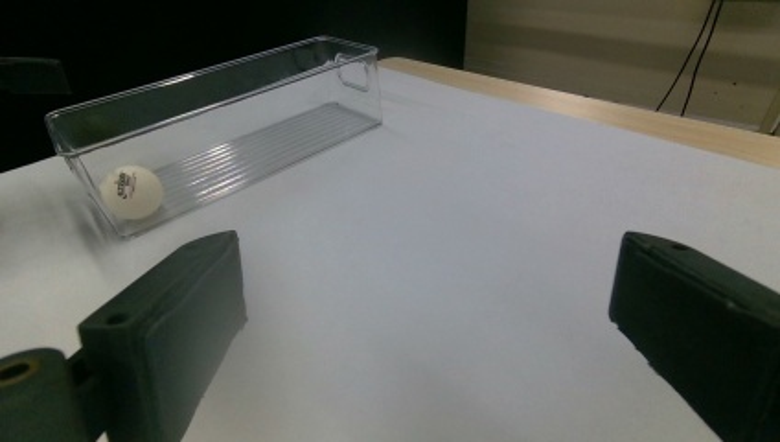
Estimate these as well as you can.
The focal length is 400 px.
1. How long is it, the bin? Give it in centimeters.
Around 24.5 cm long.
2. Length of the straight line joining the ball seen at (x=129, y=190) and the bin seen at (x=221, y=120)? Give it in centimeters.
Approximately 8.0 cm.
